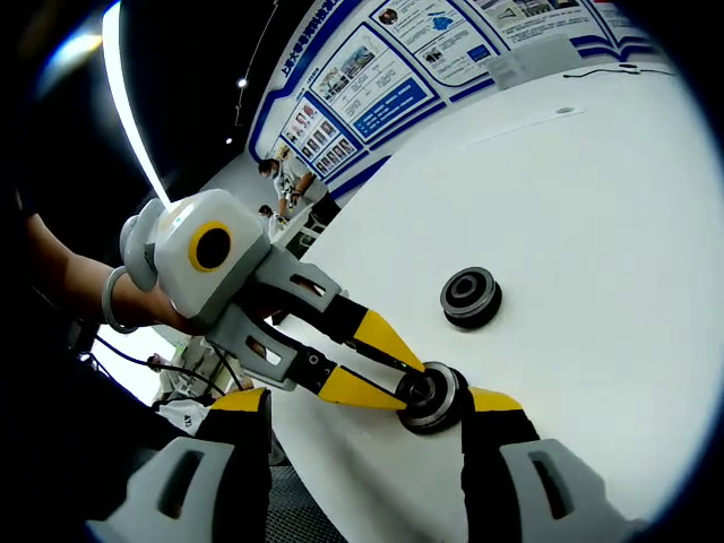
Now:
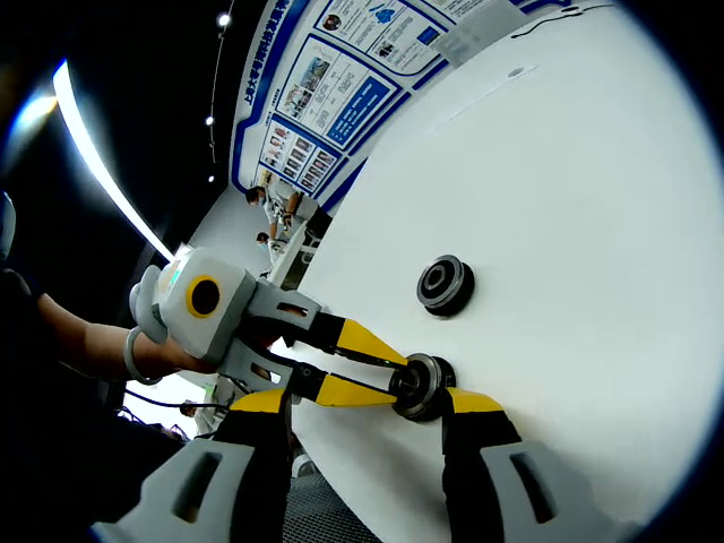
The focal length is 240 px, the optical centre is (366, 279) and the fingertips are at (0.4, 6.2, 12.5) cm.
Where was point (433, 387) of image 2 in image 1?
[449, 400]
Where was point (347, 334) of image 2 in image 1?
[367, 326]
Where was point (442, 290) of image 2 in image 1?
[471, 301]
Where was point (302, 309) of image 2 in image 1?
[318, 287]
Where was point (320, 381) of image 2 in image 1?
[327, 373]
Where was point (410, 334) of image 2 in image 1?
[426, 339]
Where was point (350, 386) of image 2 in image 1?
[359, 383]
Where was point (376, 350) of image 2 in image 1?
[394, 349]
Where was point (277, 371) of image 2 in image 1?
[277, 351]
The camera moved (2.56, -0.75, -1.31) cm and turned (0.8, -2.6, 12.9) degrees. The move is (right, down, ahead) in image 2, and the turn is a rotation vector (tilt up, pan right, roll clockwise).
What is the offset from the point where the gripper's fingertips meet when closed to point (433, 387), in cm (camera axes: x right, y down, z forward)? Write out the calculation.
Match in image 1: (449, 400)
Lens distortion: too large to triangulate
Depth ≈ 12.0 cm
Right of the camera ≈ 3.7 cm
Down from the camera ≈ 6.0 cm
Offset = (right, down, depth) - fingertips = (3.7, 6.0, 12.0) - (0.4, 6.2, 12.5) = (3.3, -0.2, -0.5) cm
Between the fingers? maybe
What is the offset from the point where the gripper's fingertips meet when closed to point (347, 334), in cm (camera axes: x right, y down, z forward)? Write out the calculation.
Match in image 1: (367, 326)
Lens distortion: small
With the camera's turn undone = (367, 326) rotated by (-0.8, 2.6, -12.9) degrees = (389, 327)
Parallax in x = 389 - 347 = 42 px
Pixels from centre = 389 - 366 = 23 px
Depth = (focal length × move right - pixels from centre × move ahead) / parallax = (240 × 2.56 - 23 × (-1.31)) / 42 = (614.4 - (-30.13)) / 42 = 644.53 / 42 = 15.3 cm
Right of the camera = (x - centre x) × depth / focal length = (347 - 366) × 15.3 / 240 = -1.2 cm
Down from the camera = (y - centre y) × depth / focal length = (334 - 279) × 15.3 / 240 = 3.5 cm
Offset = (right, down, depth) - fingertips = (-1.2, 3.5, 15.3) - (0.4, 6.2, 12.5) = (-1.6, -2.7, 2.8) cm
Between the fingers? no
